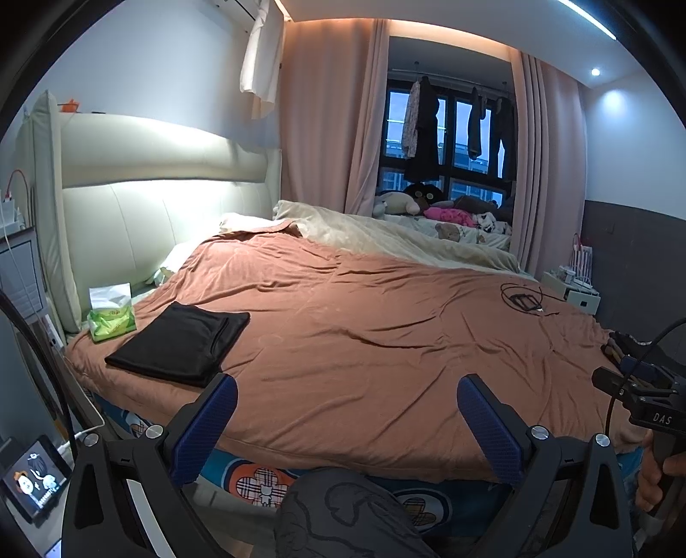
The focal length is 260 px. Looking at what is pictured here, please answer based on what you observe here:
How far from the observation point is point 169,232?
2.618 ft

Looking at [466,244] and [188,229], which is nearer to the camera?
[188,229]

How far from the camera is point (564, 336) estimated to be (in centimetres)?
63.3

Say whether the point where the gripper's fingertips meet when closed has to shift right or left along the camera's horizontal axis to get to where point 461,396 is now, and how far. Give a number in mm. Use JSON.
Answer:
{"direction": "right", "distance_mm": 52}

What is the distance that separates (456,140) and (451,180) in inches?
16.24

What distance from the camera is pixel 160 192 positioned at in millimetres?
753

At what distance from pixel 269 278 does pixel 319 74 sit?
5.158ft

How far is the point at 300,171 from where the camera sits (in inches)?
65.33

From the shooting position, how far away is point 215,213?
42.22 inches

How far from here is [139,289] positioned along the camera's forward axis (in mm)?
726

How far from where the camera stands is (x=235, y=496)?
35.7cm

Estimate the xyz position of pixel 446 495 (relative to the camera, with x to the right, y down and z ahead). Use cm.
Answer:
(17.9, 34.6, 33.9)

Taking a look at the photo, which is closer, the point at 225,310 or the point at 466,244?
the point at 225,310

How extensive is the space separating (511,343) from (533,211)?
1.46m

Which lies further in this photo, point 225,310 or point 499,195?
point 499,195

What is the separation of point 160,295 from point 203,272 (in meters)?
0.17

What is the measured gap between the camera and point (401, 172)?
2111 millimetres

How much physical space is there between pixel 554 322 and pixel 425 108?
1.83m

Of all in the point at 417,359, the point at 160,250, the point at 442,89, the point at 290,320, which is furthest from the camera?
the point at 442,89

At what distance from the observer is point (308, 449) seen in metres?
0.31

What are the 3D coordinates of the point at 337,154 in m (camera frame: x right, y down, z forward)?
(-0.044, -0.954, 1.585)

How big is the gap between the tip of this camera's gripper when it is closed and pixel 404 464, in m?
0.27

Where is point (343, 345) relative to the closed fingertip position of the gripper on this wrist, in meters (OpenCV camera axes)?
(0.000, 0.067, 0.422)

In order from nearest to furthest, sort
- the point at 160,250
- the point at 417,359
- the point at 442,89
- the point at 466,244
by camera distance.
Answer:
the point at 417,359, the point at 160,250, the point at 466,244, the point at 442,89

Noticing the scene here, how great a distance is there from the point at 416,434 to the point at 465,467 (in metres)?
0.10

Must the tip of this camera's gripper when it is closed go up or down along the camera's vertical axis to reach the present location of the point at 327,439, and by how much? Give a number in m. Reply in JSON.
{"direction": "down", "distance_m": 0.158}

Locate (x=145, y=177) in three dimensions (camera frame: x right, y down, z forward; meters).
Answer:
(-0.729, -0.439, 0.689)
